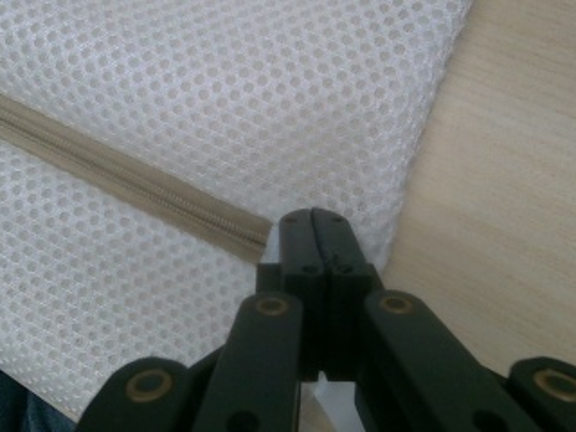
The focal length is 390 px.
- distance from the zipper at (x=74, y=153) to point (x=85, y=22): 4 centimetres
- estimated 3D distance, point (x=249, y=105) to point (x=240, y=189): 2 centimetres
- distance camera to the zipper at (x=74, y=153): 11 centimetres
- point (x=249, y=105) depth: 10 centimetres
- point (x=76, y=216) observed depth: 10 centimetres
- estimated depth of point (x=567, y=119): 12 centimetres
- point (x=317, y=117) ↔ point (x=567, y=119) distance: 8 centimetres
